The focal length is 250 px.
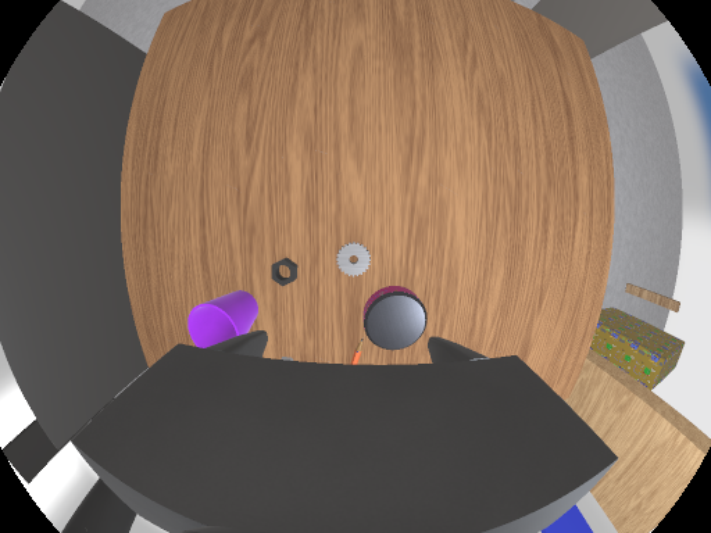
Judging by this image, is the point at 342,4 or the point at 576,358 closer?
the point at 342,4

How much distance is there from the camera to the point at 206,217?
31.6 cm

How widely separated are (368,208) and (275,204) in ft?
0.410

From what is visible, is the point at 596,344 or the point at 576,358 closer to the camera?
the point at 576,358

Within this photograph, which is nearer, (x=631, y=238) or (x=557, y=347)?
(x=557, y=347)

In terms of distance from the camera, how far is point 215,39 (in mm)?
252

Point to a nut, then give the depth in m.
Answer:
[279,276], 0.326 m

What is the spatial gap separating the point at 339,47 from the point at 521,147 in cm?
31.8

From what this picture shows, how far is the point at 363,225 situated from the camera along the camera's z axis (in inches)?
12.66

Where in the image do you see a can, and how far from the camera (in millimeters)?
[395, 318], 310 millimeters

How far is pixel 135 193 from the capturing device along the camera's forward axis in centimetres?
30.4

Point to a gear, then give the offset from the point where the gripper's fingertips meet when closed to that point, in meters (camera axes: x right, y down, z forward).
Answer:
[356, 251], offset (0.005, -0.060, 0.184)

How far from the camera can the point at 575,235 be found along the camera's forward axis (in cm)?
32.3

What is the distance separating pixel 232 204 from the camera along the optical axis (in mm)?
314

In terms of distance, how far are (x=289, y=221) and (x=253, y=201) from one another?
0.197ft

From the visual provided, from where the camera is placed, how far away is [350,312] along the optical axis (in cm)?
34.5

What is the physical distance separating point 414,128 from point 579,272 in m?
0.404

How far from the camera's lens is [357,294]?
34.0 cm

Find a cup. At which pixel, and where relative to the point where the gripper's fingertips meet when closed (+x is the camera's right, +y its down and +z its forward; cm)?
(217, 324), offset (-19.0, 3.9, 17.3)

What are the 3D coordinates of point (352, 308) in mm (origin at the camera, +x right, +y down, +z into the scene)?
(-5, 59, 344)

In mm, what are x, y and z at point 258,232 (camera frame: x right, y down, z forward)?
(-133, -47, 322)
